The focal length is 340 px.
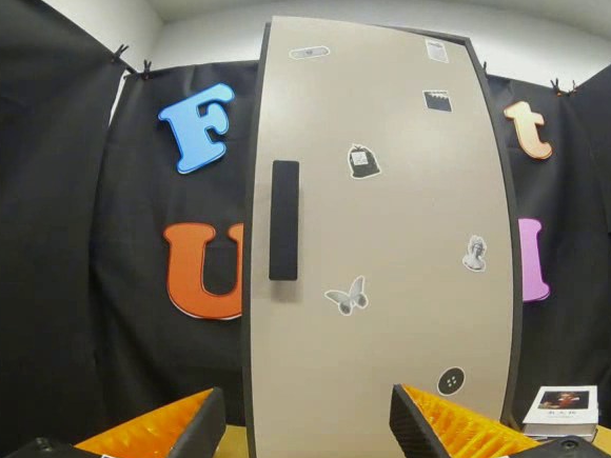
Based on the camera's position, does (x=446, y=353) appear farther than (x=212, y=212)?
No

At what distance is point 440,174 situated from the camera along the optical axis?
1.354 ft

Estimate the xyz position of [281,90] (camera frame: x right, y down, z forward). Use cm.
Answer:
(-3.3, -21.0, 41.3)

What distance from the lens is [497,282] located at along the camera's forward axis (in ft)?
1.279

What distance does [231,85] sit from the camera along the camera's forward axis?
1.066 meters

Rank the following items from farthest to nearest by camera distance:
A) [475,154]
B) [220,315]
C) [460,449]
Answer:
1. [220,315]
2. [475,154]
3. [460,449]

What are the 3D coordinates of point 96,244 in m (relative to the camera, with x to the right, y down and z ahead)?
(-0.638, 0.047, 0.886)

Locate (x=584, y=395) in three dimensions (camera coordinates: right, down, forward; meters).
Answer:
(0.590, 0.394, 0.442)

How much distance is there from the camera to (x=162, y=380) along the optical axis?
0.818m

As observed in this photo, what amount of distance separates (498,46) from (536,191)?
39.18 inches

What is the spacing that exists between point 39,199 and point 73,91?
40.0 cm

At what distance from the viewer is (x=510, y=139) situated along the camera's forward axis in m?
0.983

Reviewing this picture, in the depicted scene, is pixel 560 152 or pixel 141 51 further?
pixel 141 51

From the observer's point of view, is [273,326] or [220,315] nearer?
[273,326]

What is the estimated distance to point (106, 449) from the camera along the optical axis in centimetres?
7.0

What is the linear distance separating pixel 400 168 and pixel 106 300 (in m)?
0.904

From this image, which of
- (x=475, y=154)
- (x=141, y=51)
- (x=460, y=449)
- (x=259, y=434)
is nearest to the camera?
(x=460, y=449)

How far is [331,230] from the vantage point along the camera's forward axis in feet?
1.265

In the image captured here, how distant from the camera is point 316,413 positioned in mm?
343

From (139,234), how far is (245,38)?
4.485 feet

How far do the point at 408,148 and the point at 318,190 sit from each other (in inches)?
5.43

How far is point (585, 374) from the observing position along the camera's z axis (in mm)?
767

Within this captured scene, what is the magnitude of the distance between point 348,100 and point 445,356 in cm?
39.7
